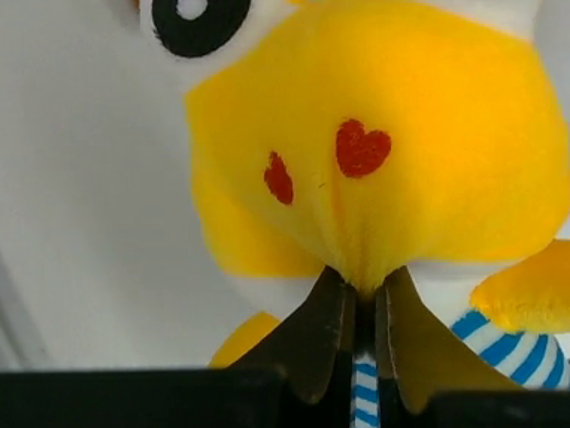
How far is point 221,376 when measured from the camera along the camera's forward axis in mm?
35

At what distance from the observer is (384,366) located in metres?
0.08

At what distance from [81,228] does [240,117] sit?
339 mm

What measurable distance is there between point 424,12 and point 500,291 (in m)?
0.08

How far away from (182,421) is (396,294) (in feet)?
0.27

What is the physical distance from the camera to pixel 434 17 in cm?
11.6

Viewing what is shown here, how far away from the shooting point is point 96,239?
0.44 meters

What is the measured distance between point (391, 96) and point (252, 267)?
57 millimetres

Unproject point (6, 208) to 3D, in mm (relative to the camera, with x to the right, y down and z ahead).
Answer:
(-195, -5, 439)

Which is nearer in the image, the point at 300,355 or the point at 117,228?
the point at 300,355

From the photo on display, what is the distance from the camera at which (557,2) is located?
408mm

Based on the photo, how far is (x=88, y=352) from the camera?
17.55 inches

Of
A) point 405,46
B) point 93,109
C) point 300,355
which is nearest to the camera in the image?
point 300,355

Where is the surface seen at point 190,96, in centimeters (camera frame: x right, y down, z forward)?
(-2.1, -2.7, 13.7)

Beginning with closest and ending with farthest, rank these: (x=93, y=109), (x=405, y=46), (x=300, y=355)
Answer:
(x=300, y=355) → (x=405, y=46) → (x=93, y=109)

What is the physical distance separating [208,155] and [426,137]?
51 mm

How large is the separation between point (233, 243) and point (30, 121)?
34.0 cm

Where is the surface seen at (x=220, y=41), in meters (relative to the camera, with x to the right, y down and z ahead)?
(-0.014, -0.038, 0.131)

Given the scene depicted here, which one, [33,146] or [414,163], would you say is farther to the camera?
[33,146]

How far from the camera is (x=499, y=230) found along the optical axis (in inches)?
5.06

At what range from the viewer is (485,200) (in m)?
0.12

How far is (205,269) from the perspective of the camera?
436 mm

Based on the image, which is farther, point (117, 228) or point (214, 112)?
point (117, 228)
